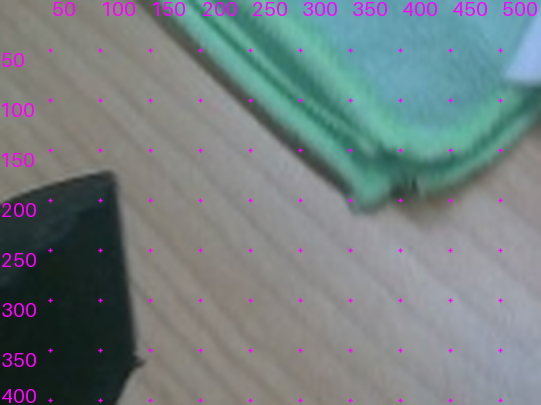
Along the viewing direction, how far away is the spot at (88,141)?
19.5 cm, roughly.

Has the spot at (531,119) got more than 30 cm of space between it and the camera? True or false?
false

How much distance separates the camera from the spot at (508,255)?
It's about 16.6 cm away.

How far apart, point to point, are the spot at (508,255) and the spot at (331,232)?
Around 3.8 cm.

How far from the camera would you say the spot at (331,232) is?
Approximately 17.6 cm.

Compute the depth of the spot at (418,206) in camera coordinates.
I'd say 17.4 cm.

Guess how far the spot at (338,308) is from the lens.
I'd estimate 16.8 cm.

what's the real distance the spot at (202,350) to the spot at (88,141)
Just about 5.6 cm.

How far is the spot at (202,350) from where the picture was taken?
I'd estimate 17.0 cm.

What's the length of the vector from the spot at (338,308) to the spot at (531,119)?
Estimated: 5.9 cm.

